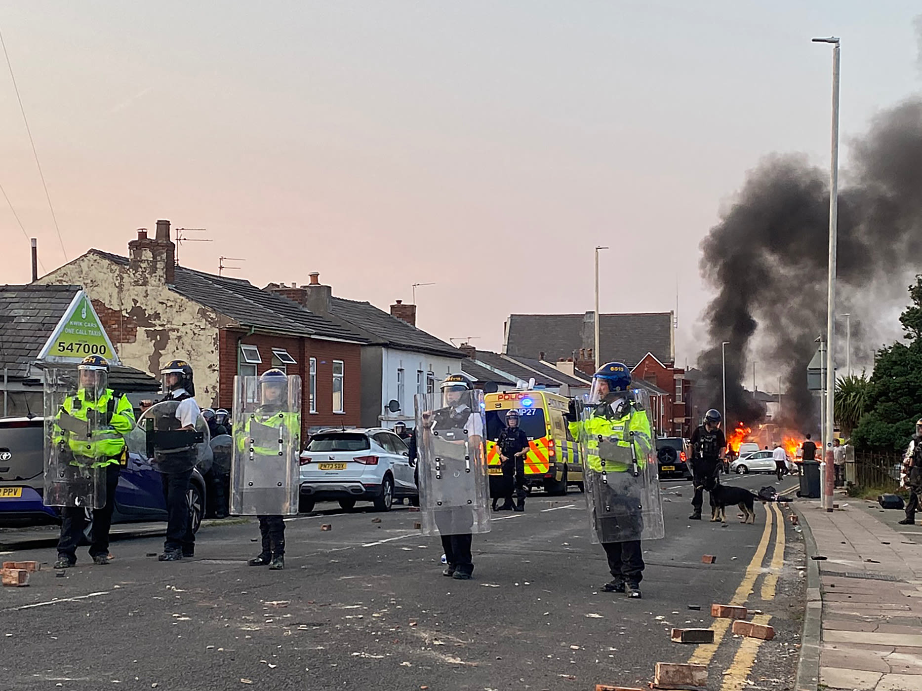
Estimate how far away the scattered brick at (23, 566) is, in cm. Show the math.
Edge pixels: (2, 566), (39, 566)
Real span ≈ 34.8 cm
Span in the image = 39 - 2 = 37 px
Focal length ≈ 1110 px
Depth = focal length · real span / span in the image = 1110 · 34.8 / 37 = 1044.0 cm
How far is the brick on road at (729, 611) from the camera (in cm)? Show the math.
Edge pixels: (710, 609), (747, 613)
Real span ≈ 28.4 cm
Span in the image = √((747 - 710)² + (613 - 609)²) = 37 px
Depth = focal length · real span / span in the image = 1110 · 28.4 / 37 = 852.0 cm
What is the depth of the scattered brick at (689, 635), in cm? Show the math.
Edge pixels: (670, 636), (714, 636)
Real span ≈ 29.7 cm
Span in the image = 714 - 670 = 44 px
Depth = focal length · real span / span in the image = 1110 · 29.7 / 44 = 749.2 cm
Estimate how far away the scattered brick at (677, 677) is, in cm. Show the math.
Edge pixels: (654, 675), (707, 677)
Real span ≈ 29.5 cm
Span in the image = √((707 - 654)² + (677 - 675)²) = 53 px
Depth = focal length · real span / span in the image = 1110 · 29.5 / 53 = 617.8 cm
